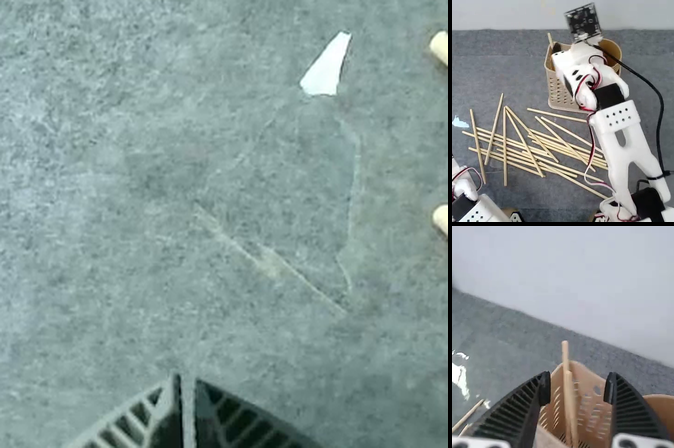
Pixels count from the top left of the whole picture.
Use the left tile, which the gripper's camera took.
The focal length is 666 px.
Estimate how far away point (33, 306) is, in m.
0.151
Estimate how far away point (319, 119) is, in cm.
14.9
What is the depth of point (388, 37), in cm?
14.9
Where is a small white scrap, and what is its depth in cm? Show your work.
Pixel: (328, 65)
Edges: (316, 94), (330, 40)
Size in pixels = sqrt((330 - 316)**2 + (94 - 40)**2) = 56 px
Actual size ~ 1.3 cm
Depth = focal length * actual size / size in pixels = 666 * 1.3 / 56 = 15.5 cm
